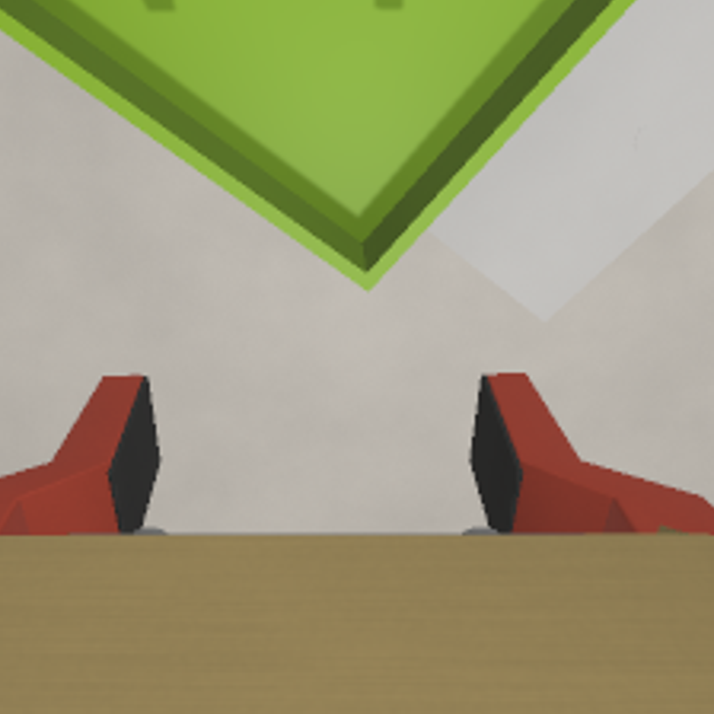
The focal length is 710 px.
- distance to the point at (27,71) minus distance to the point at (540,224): -4 cm.
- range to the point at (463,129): 24 cm.
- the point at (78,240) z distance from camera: 26 cm.
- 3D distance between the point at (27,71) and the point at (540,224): 19 cm.
